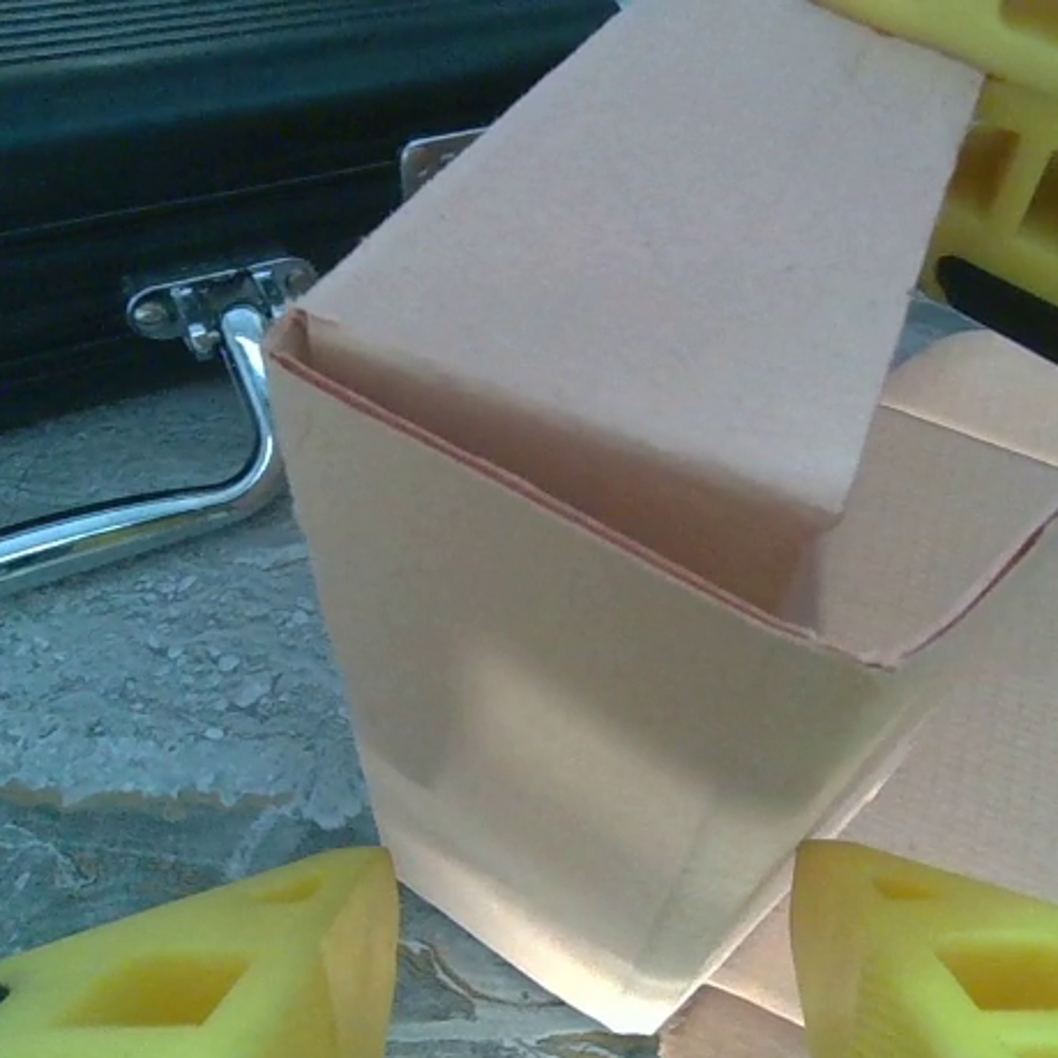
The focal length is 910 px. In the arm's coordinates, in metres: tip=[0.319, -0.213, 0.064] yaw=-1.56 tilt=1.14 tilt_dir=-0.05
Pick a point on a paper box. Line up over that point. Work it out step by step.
Paper box: at (577, 402)
Spot straight below the gripper: (588, 894)
Offset right in the image ≈ -0.008 m
Offset up in the image ≈ 0.013 m
Image right, in the arm's axes = (cos(yaw), sin(yaw)) = (cos(-1.56), sin(-1.56)) = (0.011, -1.000)
Image up, in the arm's axes = (-sin(yaw), cos(yaw)) = (1.000, 0.011)
Move = offset right × image right + offset up × image up = -0.008 × (0.011, -1.000) + 0.013 × (1.000, 0.011) = (0.013, 0.008) m
Goal = tip + move = (0.319, -0.213) + (0.013, 0.008) = (0.332, -0.205) m
Length of the move = √(0.013² + 0.008²) = 0.015 m
Lined up before the move (within 0.02 m)? 0.015 < 0.02, so yes
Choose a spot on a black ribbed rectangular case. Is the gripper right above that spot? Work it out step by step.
Black ribbed rectangular case: at (40, 155)
Spot straight below the gripper: (588, 894)
Offset right in the image ≈ -0.091 m
Offset up in the image ≈ 0.108 m
Image right, in the arm's axes = (cos(yaw), sin(yaw)) = (cos(-1.56), sin(-1.56)) = (0.011, -1.000)
Image up, in the arm's axes = (-sin(yaw), cos(yaw)) = (1.000, 0.011)
Move = offset right × image right + offset up × image up = -0.091 × (0.011, -1.000) + 0.108 × (1.000, 0.011) = (0.107, 0.092) m
Goal = tip + move = (0.319, -0.213) + (0.107, 0.092) = (0.426, -0.121) m
Length of the move = √(0.107² + 0.092²) = 0.141 m
Lined up (within 0.02 m)? 0.141 ≥ 0.02, so no
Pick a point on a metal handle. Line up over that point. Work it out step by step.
Metal handle: at (40, 552)
Spot straight below the gripper: (588, 894)
Offset right in the image ≈ -0.092 m
Offset up in the image ≈ 0.067 m
Image right, in the arm's axes = (cos(yaw), sin(yaw)) = (cos(-1.56), sin(-1.56)) = (0.011, -1.000)
Image up, in the arm's axes = (-sin(yaw), cos(yaw)) = (1.000, 0.011)
Move = offset right × image right + offset up × image up = -0.092 × (0.011, -1.000) + 0.067 × (1.000, 0.011) = (0.066, 0.093) m
Goal = tip + move = (0.319, -0.213) + (0.066, 0.093) = (0.385, -0.120) m
Length of the move = √(0.066² + 0.093²) = 0.114 m
Lined up before the move (within 0.02 m)? 0.114 ≥ 0.02, so no
